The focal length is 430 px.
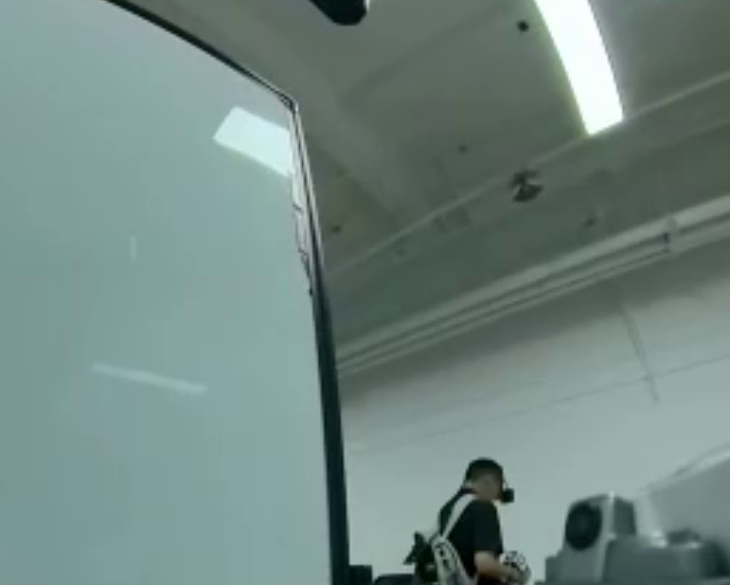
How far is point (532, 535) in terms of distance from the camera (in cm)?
249.3

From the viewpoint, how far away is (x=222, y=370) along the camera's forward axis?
28.3cm

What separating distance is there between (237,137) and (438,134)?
8.349ft

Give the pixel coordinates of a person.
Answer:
[484, 526]

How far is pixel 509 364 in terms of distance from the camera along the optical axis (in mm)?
3186

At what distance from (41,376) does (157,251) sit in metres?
0.129

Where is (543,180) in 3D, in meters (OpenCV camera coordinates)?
(1.122, -0.728, 2.961)

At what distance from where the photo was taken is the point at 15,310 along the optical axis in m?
0.188

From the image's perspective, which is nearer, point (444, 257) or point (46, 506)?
point (46, 506)

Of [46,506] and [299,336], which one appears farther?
[299,336]

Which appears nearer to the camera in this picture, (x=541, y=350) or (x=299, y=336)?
(x=299, y=336)

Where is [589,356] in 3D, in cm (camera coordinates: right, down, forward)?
(148.3, 32.8, 294.7)

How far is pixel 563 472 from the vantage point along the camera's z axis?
103.95 inches

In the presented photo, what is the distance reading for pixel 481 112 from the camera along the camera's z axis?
2.704 meters

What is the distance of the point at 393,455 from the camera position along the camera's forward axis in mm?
3236

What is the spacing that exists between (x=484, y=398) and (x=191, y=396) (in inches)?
122.89

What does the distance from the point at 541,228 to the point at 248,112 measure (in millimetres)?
2954

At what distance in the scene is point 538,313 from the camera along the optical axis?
3256mm
